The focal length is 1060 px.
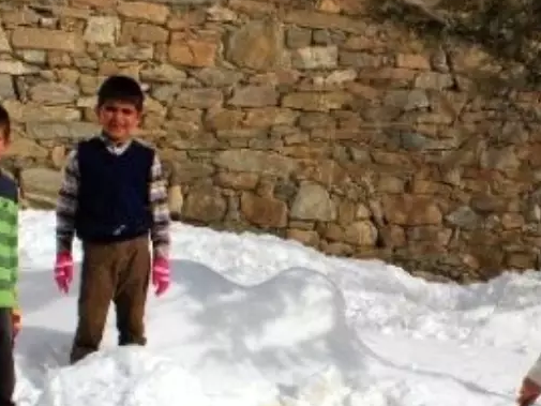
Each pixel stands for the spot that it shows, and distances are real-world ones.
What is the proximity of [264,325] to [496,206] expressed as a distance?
4100 millimetres

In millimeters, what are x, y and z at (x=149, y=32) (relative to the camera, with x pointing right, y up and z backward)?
(-900, 1284, -8253)

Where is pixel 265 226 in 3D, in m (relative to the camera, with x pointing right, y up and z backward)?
(-0.04, -0.18, -8.38)

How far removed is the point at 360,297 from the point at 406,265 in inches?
44.0

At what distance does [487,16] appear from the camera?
557 cm

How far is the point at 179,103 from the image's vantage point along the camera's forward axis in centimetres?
831

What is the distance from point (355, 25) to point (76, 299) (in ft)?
12.8

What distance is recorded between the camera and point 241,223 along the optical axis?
27.5ft

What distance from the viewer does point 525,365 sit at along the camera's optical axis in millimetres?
5870

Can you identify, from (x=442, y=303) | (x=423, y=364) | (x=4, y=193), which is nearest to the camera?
(x=4, y=193)

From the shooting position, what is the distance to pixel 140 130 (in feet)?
27.2

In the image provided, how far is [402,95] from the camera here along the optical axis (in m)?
8.35

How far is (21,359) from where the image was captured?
466 centimetres

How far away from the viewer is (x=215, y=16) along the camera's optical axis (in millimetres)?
8278

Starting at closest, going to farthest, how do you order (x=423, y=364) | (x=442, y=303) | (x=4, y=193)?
1. (x=4, y=193)
2. (x=423, y=364)
3. (x=442, y=303)

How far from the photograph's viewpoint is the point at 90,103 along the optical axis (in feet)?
27.2

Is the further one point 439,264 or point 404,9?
point 439,264

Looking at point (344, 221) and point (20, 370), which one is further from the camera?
point (344, 221)

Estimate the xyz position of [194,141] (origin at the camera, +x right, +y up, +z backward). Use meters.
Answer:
(-0.57, 0.47, -8.32)

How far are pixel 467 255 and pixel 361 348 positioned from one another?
11.6ft

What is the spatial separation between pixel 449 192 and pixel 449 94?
78 centimetres

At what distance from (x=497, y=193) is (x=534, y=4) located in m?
3.10
